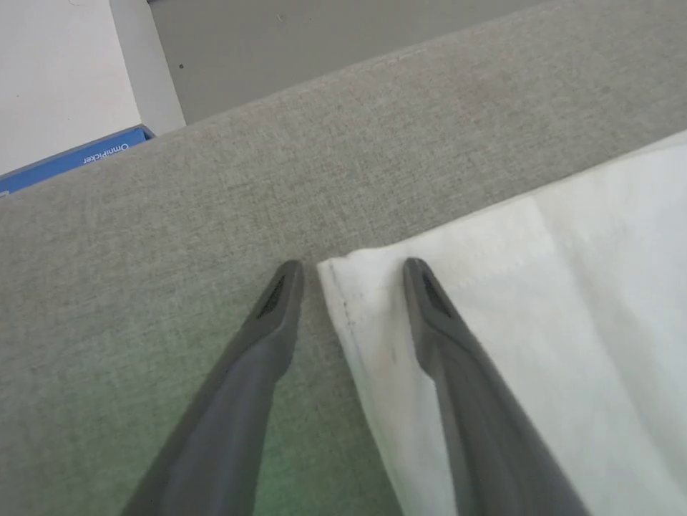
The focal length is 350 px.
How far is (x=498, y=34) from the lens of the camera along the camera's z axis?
13.3cm

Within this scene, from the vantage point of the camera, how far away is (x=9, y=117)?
0.324 meters

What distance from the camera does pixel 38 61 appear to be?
32.8 cm

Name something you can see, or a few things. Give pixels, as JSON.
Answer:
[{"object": "blue label", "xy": [56, 169]}, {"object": "garment", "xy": [357, 286]}]

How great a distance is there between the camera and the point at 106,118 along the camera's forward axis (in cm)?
32.6

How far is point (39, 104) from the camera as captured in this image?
324 millimetres

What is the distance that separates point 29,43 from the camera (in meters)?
0.331

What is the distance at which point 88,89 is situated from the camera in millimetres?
325
